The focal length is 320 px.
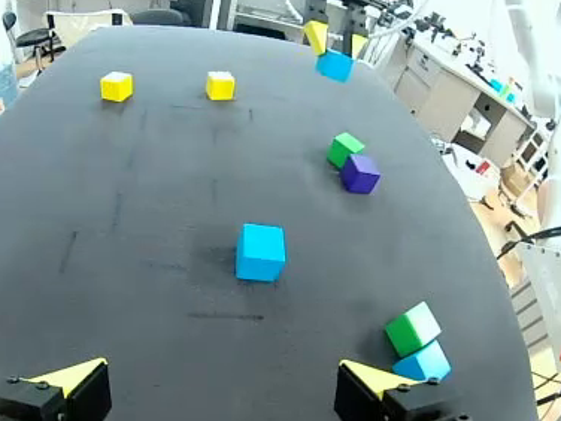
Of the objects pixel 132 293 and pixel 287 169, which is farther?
pixel 287 169

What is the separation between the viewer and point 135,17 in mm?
1214

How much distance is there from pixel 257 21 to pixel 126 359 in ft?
9.542

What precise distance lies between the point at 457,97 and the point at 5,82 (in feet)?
9.127

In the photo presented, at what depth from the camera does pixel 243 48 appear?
1.921ft

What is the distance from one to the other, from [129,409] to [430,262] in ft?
1.020

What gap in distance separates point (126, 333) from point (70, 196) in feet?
0.466

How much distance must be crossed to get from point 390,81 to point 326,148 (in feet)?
7.056

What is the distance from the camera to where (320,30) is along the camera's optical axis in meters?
0.305

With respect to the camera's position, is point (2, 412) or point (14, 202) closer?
point (2, 412)

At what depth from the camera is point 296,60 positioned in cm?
60.5

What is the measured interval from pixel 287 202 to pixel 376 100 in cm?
38.6

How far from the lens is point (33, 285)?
0.172 meters

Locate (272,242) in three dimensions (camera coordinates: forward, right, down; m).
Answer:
(0.228, -0.006, 0.023)

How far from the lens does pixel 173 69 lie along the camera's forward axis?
17.62 inches

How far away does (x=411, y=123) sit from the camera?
1.815ft

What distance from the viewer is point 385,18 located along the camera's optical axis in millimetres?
2065

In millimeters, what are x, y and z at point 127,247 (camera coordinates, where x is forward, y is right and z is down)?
(221, -117, 27)

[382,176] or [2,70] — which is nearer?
[382,176]

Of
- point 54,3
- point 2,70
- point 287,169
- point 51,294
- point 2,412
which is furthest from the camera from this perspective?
point 54,3

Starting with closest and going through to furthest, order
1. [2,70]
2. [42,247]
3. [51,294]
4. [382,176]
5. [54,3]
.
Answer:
[51,294] < [42,247] < [382,176] < [2,70] < [54,3]

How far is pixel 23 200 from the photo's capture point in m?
0.216

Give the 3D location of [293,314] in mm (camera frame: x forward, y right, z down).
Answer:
(225, 11, 76)
